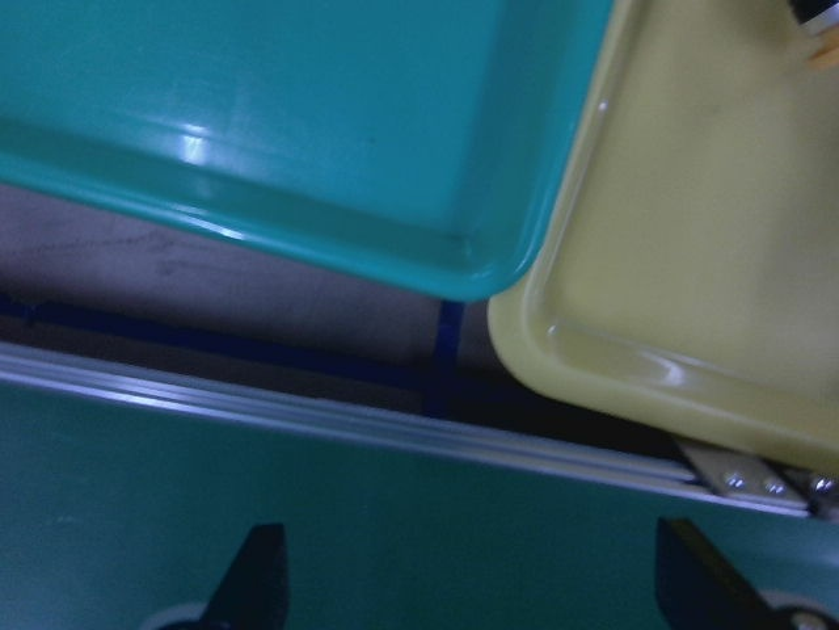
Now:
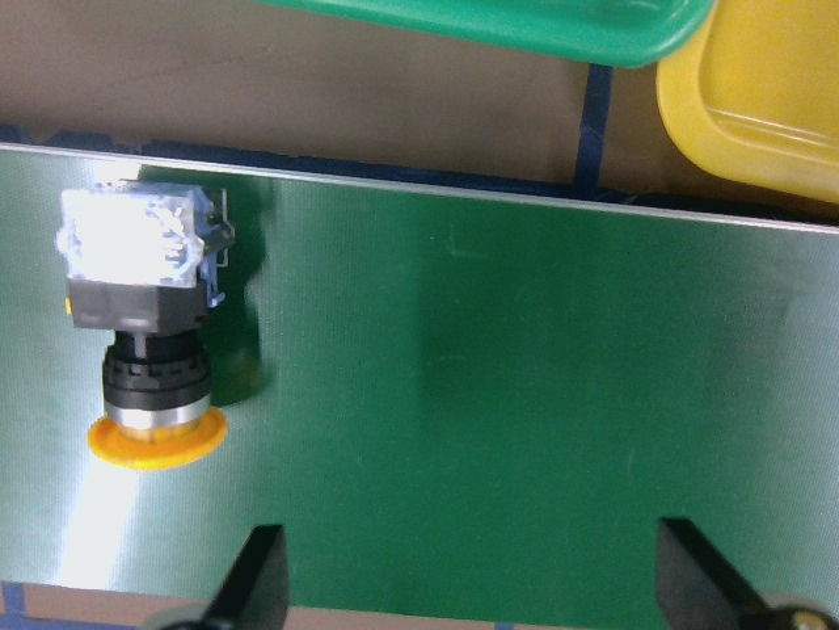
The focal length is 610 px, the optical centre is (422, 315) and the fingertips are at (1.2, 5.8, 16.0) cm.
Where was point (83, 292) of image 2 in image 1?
out of view
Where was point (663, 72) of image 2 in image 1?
[494, 307]
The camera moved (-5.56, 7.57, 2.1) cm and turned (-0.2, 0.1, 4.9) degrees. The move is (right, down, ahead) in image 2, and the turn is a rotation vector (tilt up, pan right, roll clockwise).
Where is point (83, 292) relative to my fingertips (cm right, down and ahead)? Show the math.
Match in image 1: out of view, so can't triangulate
Depth by eye ~ 16.0 cm
Right of the camera = (x - centre x) * depth / focal length = (83 - 422) * 16.0 / 610 = -8.9 cm
Down from the camera = (y - centre y) * depth / focal length = (292 - 315) * 16.0 / 610 = -0.6 cm
Offset = (right, down, depth) - fingertips = (-8.9, -0.6, 16.0) - (1.2, 5.8, 16.0) = (-10.1, -6.4, 0.0) cm
Would the fingertips close on that exact spot? no
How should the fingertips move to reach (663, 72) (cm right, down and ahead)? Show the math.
Match in image 1: (494, 307)
Lens distortion: small
With the camera's turn undone = (494, 307) rotated by (0.2, -0.1, -4.9) degrees = (492, 299)
Shift in y = 299 - 72 = 227 px
Pixels from centre = 299 - 315 = -16 px
Depth = (focal length * move down - pixels from centre * move ahead) / shift = (610 * 7.57 - (-16) * 2.1) / 227 = (4617.7 - (-33.6)) / 227 = 4651.3 / 227 = 20.5 cm
Right of the camera = (x - centre x) * depth / focal length = (663 - 422) * 20.5 / 610 = 8.1 cm
Down from the camera = (y - centre y) * depth / focal length = (72 - 315) * 20.5 / 610 = -8.2 cm
Offset = (right, down, depth) - fingertips = (8.1, -8.2, 20.5) - (1.2, 5.8, 16.0) = (6.9, -14.0, 4.5) cm
Would the fingertips close on that exact spot? no
